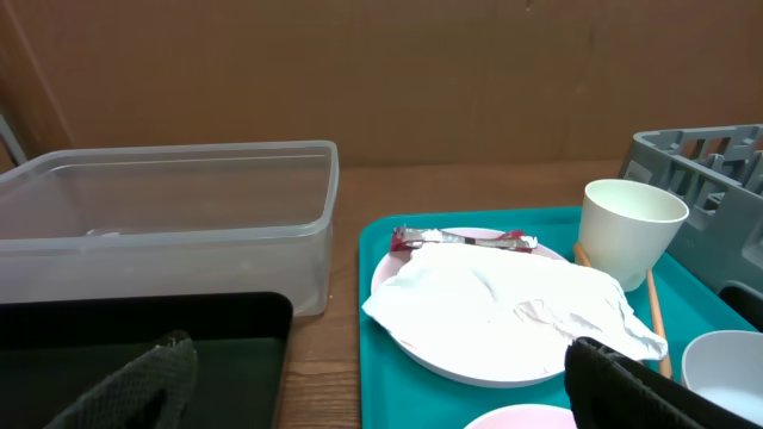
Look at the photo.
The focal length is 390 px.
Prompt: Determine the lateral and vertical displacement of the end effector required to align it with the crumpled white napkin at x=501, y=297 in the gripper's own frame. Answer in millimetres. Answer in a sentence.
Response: In the end effector's frame, pointing the fingers straight at the crumpled white napkin at x=501, y=297 calls for a shift of 91 mm right and 114 mm down.

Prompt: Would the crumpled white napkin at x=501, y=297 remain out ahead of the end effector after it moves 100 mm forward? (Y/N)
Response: Y

